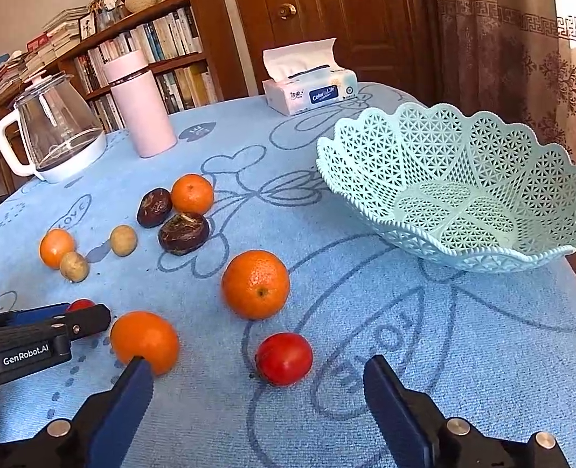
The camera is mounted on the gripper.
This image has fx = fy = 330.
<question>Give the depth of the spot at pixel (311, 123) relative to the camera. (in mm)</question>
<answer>420 mm</answer>
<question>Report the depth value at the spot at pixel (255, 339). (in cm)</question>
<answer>18 cm</answer>
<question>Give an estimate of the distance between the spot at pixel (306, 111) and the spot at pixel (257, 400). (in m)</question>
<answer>0.42 m</answer>
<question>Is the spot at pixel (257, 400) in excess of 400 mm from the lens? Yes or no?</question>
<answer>no</answer>
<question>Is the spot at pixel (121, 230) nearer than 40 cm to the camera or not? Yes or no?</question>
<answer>yes</answer>
